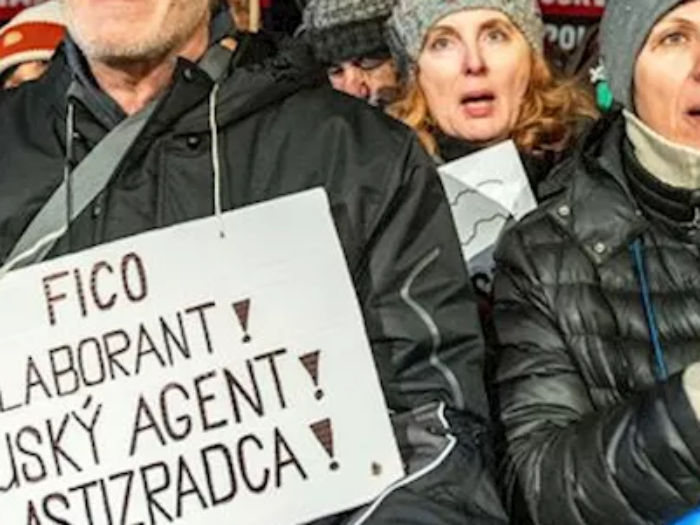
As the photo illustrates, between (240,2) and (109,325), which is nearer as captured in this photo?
(109,325)

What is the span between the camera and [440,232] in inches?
86.8

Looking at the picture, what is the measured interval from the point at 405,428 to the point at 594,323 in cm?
51

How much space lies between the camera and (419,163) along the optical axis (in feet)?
7.41

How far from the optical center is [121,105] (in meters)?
2.31

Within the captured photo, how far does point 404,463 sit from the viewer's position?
6.75ft

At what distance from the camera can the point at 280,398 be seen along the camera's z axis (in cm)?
204

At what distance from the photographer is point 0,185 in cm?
222

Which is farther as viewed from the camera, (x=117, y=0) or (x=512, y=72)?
(x=512, y=72)

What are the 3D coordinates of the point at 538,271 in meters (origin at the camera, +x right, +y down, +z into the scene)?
(0.37, 0.02, 2.46)

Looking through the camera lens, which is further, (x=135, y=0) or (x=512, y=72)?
(x=512, y=72)

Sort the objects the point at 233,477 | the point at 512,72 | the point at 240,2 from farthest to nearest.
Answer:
the point at 240,2 → the point at 512,72 → the point at 233,477

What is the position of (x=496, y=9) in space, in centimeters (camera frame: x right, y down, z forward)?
(42, -72, 355)

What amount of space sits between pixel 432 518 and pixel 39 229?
31.9 inches

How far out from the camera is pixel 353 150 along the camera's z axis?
2.21m

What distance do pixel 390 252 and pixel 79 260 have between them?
52 cm

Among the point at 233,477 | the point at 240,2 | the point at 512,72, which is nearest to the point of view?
the point at 233,477

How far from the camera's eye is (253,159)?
2.20 m

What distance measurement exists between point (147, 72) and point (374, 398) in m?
0.77

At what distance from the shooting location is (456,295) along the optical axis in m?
2.17

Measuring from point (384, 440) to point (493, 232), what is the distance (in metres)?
1.20

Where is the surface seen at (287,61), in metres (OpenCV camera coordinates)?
(-0.14, -0.46, 2.90)

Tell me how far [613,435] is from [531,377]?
32 centimetres
